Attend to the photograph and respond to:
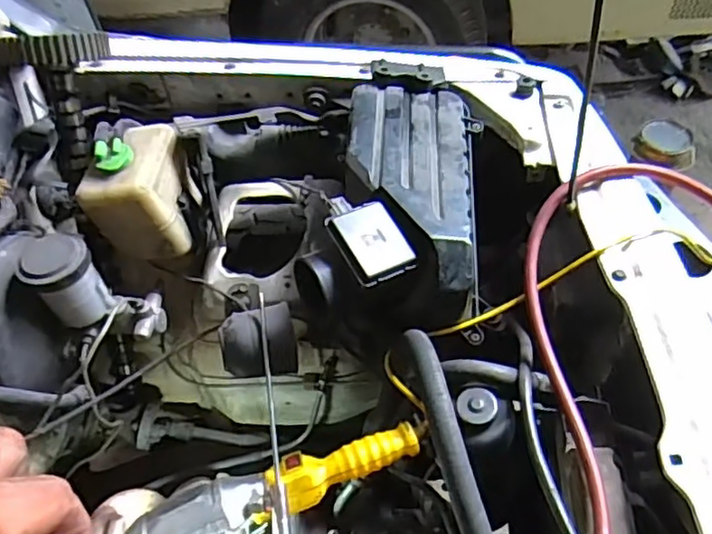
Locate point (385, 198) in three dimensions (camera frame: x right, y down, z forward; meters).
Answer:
(0.030, -0.067, 0.610)

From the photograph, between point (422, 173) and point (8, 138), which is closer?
point (422, 173)

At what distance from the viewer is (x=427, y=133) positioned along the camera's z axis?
0.687 metres

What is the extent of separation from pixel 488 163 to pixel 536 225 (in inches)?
6.22

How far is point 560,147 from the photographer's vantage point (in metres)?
0.738

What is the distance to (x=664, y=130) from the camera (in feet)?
6.687

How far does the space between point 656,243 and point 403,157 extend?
0.274m

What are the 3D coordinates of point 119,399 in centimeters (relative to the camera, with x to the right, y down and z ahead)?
(-32.6, 18.3, 86.7)

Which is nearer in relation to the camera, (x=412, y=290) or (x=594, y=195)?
(x=412, y=290)

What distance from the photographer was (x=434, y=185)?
2.052 ft

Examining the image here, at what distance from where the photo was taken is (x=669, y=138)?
6.562 feet

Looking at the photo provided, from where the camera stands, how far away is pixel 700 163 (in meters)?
2.303

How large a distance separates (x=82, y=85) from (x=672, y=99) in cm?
237.4

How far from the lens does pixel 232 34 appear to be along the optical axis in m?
2.061

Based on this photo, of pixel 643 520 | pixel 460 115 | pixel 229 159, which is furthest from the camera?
pixel 229 159

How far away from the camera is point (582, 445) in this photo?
1.778 feet

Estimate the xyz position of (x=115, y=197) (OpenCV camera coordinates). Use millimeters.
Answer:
(-256, -74, 669)

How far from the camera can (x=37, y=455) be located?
842mm

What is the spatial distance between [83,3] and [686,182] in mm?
1567

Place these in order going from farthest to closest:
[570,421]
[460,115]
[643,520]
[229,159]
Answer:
[229,159] → [460,115] → [643,520] → [570,421]

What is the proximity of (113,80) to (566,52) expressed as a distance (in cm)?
230.5

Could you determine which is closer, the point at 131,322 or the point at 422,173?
the point at 422,173

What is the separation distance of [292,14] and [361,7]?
0.280 meters
